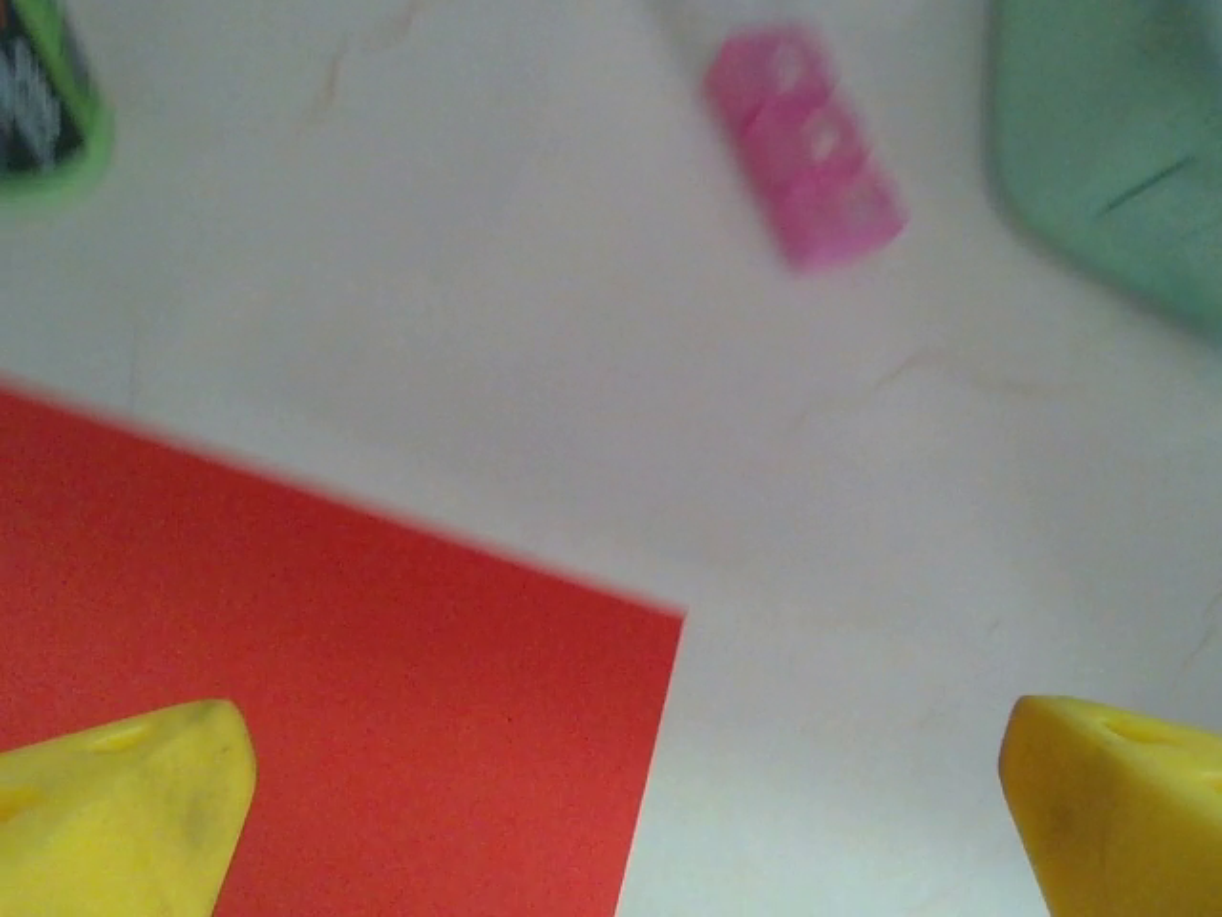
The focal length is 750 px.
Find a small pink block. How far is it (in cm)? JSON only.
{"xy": [802, 144], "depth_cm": 25.7}
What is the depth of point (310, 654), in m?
0.188
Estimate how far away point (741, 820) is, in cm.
21.1
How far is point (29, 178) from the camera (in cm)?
18.7
